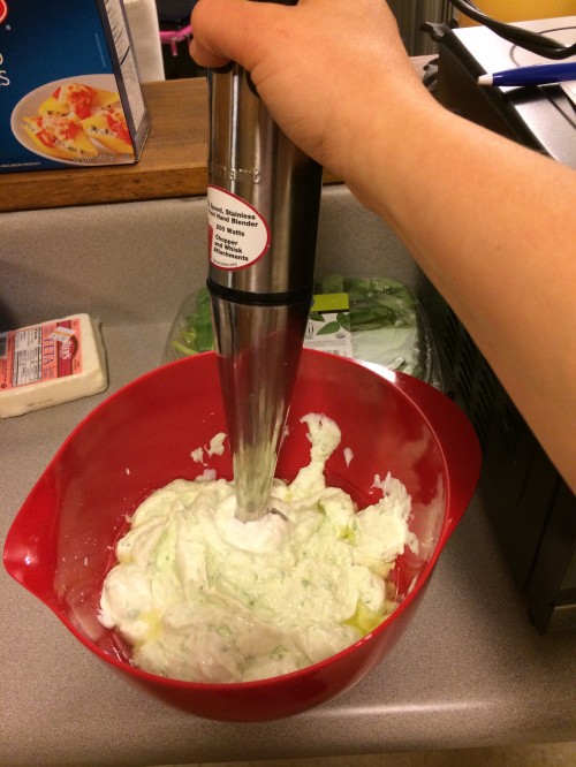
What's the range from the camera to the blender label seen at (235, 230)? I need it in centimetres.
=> 49.9 cm.
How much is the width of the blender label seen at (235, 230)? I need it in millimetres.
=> 43 mm.
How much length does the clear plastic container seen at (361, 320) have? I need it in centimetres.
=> 22.0 cm.
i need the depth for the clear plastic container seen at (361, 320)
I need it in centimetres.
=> 82.9 cm.
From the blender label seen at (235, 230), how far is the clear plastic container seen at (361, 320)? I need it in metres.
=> 0.343 m.
